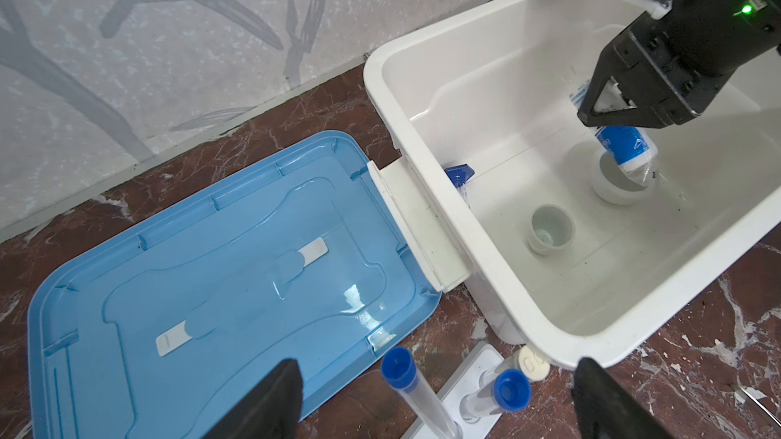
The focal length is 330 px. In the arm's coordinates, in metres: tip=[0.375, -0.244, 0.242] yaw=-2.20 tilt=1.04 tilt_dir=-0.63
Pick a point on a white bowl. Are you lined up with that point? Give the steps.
White bowl: pixel (612, 189)
Going straight down, the gripper lands at: (435, 399)
Gap right in the picture ≈ 0.190 m
Gap up in the picture ≈ 0.178 m
Picture right, in the arm's axes = (cos(yaw), sin(yaw)) = (cos(-2.20), sin(-2.20)) = (-0.589, -0.808)
Picture up, in the arm's axes = (-sin(yaw), cos(yaw)) = (0.808, -0.589)
Move = gap right × picture right + gap up × picture up = 0.190 × (-0.589, -0.808) + 0.178 × (0.808, -0.589) = (0.032, -0.258) m
New position = tip + move = (0.375, -0.244) + (0.032, -0.258) = (0.407, -0.502) m
Length of the move = √(0.032² + (-0.258)²) = 0.260 m
Lined up (within 0.02 m)? 0.260 ≥ 0.02, so no
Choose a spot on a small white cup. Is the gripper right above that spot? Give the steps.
Small white cup: pixel (549, 230)
Going straight down, the gripper lands at: (435, 399)
Gap right in the picture ≈ 0.117 m
Gap up in the picture ≈ 0.138 m
Picture right, in the arm's axes = (cos(yaw), sin(yaw)) = (cos(-2.20), sin(-2.20)) = (-0.589, -0.808)
Picture up, in the arm's axes = (-sin(yaw), cos(yaw)) = (0.808, -0.589)
Move = gap right × picture right + gap up × picture up = 0.117 × (-0.589, -0.808) + 0.138 × (0.808, -0.589) = (0.043, -0.176) m
New position = tip + move = (0.375, -0.244) + (0.043, -0.176) = (0.418, -0.420) m
Length of the move = √(0.043² + (-0.176)²) = 0.181 m
Lined up (within 0.02 m)? 0.181 ≥ 0.02, so no
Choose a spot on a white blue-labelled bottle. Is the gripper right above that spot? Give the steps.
White blue-labelled bottle: pixel (627, 145)
Going straight down, the gripper lands at: (435, 399)
Gap right in the picture ≈ 0.164 m
Gap up in the picture ≈ 0.169 m
Picture right, in the arm's axes = (cos(yaw), sin(yaw)) = (cos(-2.20), sin(-2.20)) = (-0.589, -0.808)
Picture up, in the arm's axes = (-sin(yaw), cos(yaw)) = (0.808, -0.589)
Move = gap right × picture right + gap up × picture up = 0.164 × (-0.589, -0.808) + 0.169 × (0.808, -0.589) = (0.040, -0.232) m
New position = tip + move = (0.375, -0.244) + (0.040, -0.232) = (0.415, -0.476) m
Length of the move = √(0.040² + (-0.232)²) = 0.235 m
Lined up (within 0.02 m)? 0.235 ≥ 0.02, so no
